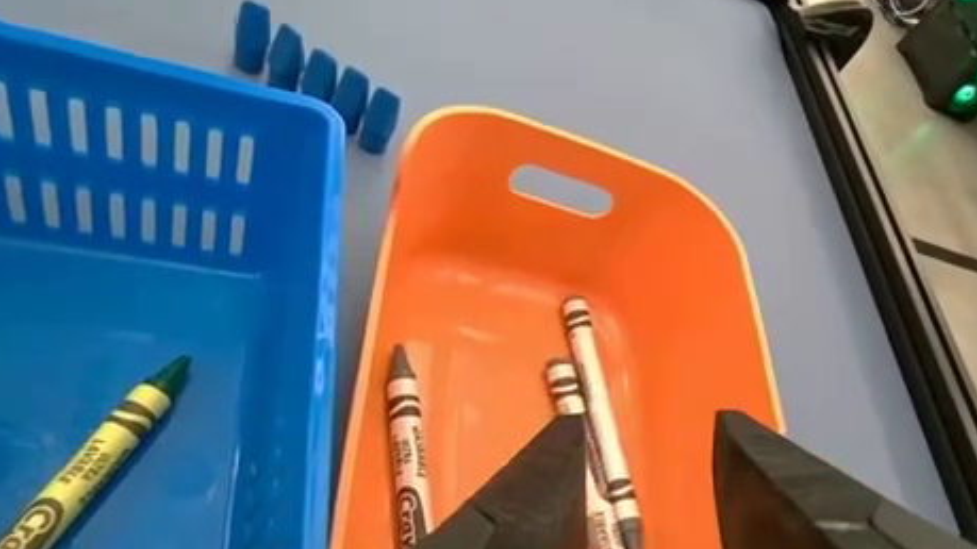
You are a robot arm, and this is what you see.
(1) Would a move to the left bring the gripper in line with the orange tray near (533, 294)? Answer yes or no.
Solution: yes
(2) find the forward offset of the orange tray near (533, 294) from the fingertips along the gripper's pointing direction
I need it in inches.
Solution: approx. 5.2 in
